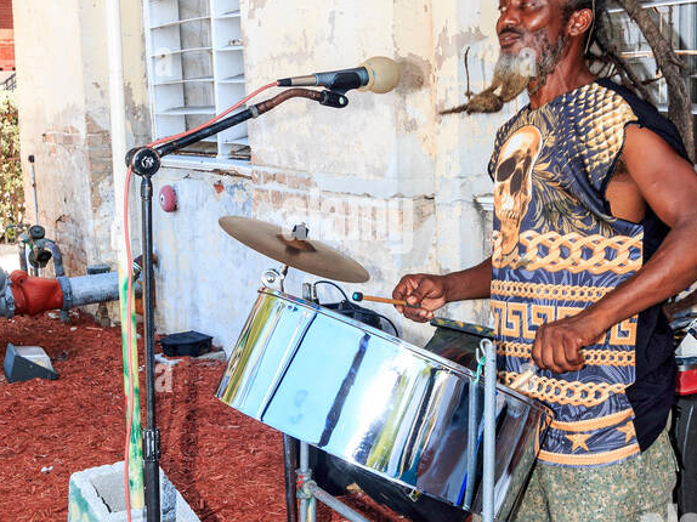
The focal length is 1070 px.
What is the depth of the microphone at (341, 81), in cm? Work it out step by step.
Edge pixels: (278, 80), (400, 79)
True size across the line of sight ≈ 28.8 cm
Size in the image = √((400 - 278)² + (80 - 79)²) = 122 px
Depth = focal length × true size / size in the image = 1070 × 28.8 / 122 = 252.6 cm
